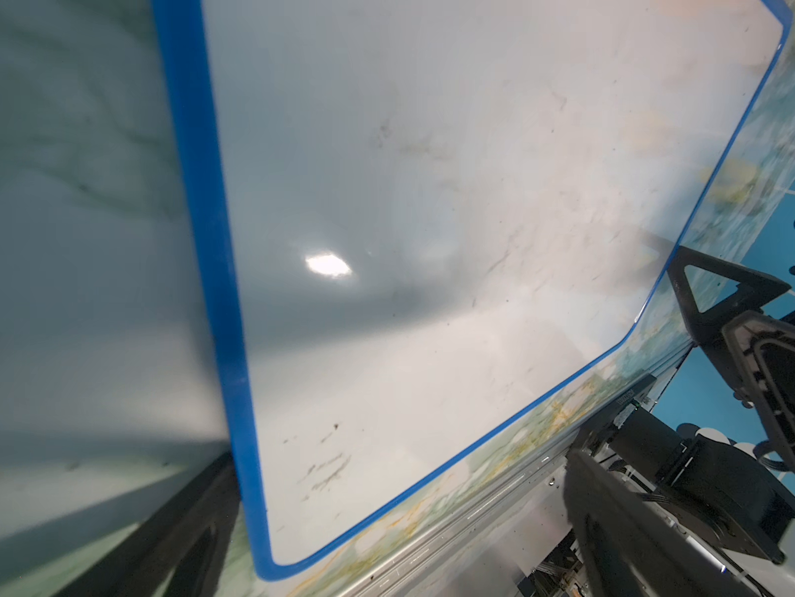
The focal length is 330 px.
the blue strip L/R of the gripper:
Left.
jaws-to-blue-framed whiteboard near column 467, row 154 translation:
Right 0.019 m; up 0.076 m; forward 0.033 m.
